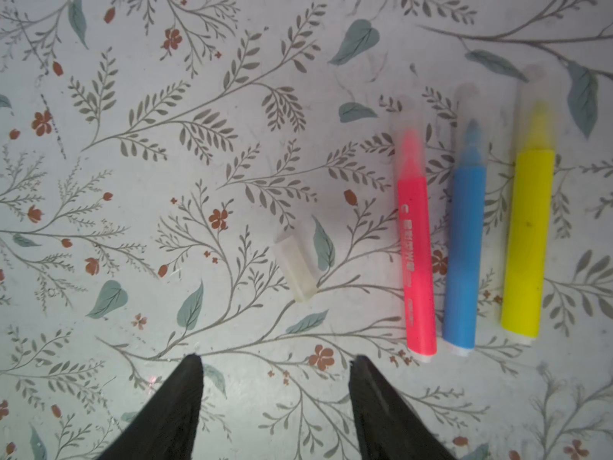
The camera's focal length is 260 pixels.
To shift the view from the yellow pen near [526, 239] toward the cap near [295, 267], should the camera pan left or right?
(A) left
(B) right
(A)
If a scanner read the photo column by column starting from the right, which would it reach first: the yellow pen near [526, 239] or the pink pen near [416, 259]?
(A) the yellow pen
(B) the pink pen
(A)
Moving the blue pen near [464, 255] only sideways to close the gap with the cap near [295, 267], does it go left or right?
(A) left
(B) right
(A)
